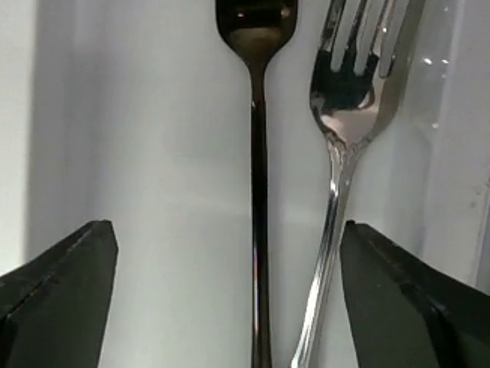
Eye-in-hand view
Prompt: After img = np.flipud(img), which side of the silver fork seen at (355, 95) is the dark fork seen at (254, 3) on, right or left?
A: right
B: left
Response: B

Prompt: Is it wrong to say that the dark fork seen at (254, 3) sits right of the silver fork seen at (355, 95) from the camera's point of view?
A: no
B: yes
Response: B

